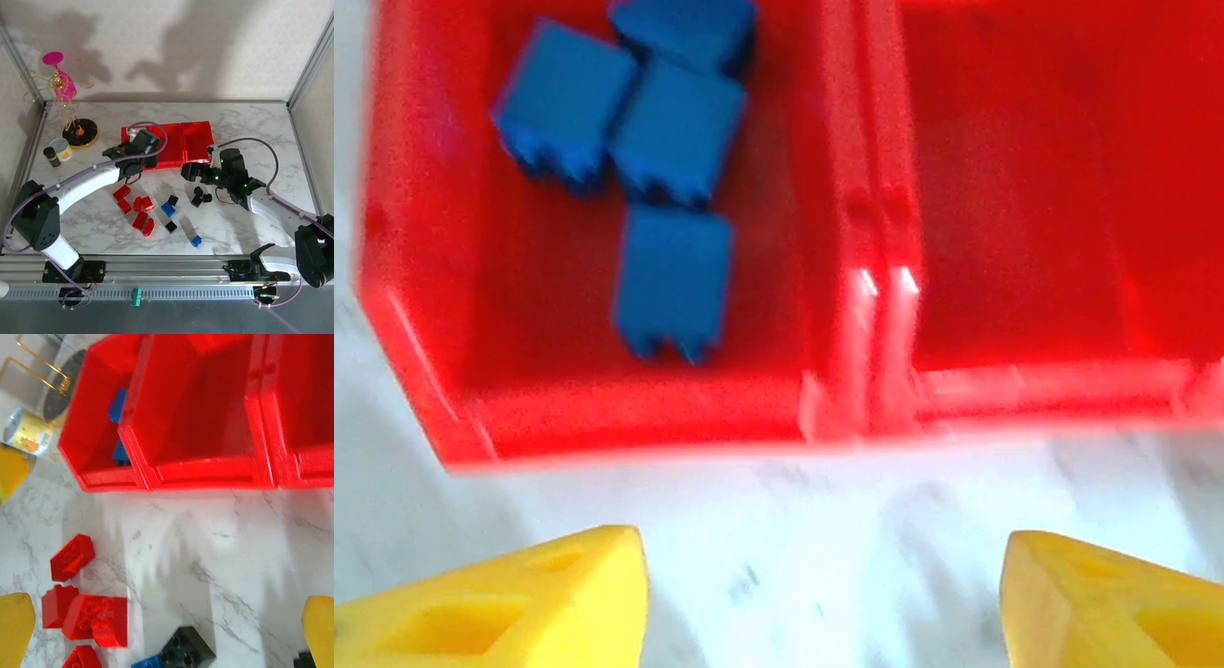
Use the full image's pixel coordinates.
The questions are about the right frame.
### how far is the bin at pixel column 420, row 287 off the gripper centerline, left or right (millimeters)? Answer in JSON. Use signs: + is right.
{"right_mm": -97}

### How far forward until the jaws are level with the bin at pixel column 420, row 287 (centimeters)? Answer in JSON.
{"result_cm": 7.8}

